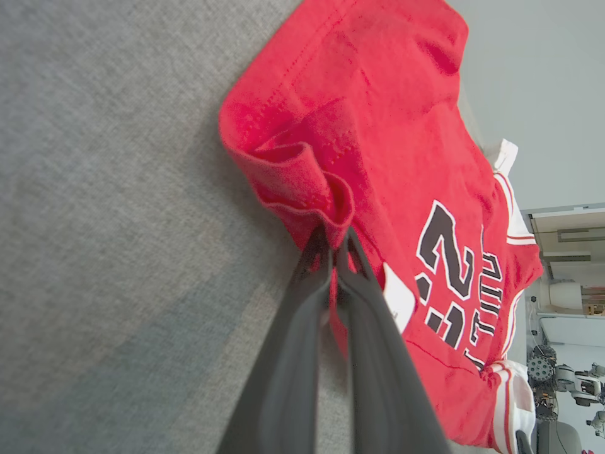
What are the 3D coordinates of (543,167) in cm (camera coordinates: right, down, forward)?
(57.9, -14.3, 69.3)

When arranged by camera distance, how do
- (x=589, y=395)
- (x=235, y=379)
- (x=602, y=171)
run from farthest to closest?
(x=589, y=395) > (x=602, y=171) > (x=235, y=379)

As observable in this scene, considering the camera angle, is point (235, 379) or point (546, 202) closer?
point (235, 379)

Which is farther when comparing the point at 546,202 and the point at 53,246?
the point at 546,202

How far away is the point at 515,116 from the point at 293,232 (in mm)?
740

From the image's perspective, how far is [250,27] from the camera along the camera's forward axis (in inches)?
4.35

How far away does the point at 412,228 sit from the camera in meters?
0.18

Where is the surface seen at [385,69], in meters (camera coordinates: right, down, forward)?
(0.041, -0.078, 0.148)

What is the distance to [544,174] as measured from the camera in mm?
704

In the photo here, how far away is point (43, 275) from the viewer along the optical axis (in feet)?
0.26

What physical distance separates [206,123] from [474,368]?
26.6 centimetres

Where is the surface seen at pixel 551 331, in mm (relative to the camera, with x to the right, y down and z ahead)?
(2232, 948, 2611)

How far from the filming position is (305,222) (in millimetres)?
110

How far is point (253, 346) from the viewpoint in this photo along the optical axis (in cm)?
11.9

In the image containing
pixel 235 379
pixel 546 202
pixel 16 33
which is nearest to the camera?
pixel 16 33

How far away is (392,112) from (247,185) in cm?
9.4

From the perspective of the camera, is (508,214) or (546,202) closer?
(508,214)

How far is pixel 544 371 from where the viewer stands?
7.015 feet

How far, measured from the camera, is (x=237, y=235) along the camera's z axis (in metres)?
0.11

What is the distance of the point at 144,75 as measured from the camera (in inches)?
3.50

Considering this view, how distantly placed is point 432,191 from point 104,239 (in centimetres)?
18.0

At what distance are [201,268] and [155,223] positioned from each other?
0.067 feet

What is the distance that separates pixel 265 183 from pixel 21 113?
0.06 m
